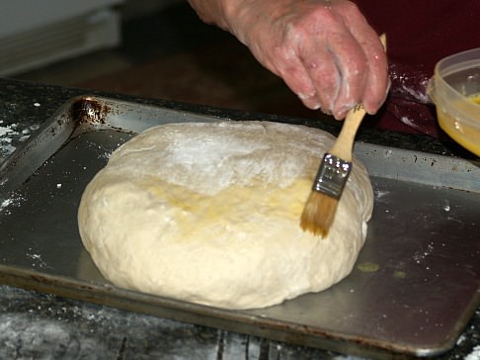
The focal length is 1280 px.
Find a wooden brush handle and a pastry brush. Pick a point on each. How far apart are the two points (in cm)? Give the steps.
Wooden brush handle: at (351, 127), depth: about 123.7 cm
Pastry brush: at (332, 175), depth: about 120.5 cm
Offset in the image plane: about 5.1 cm
Depth offset = 123.7 - 120.5 = 3.2 cm
Straight-line distance = sqrt(offset in the image plane^2 + depth offset^2) = sqrt(5.1^2 + 3.2^2) = 6.0 cm
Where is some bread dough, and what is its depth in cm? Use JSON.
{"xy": [220, 215], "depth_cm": 119.8}
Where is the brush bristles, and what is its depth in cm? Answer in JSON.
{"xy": [318, 214], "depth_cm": 120.1}
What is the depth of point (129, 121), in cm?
146.7
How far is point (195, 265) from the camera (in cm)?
117.0
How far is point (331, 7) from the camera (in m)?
1.24
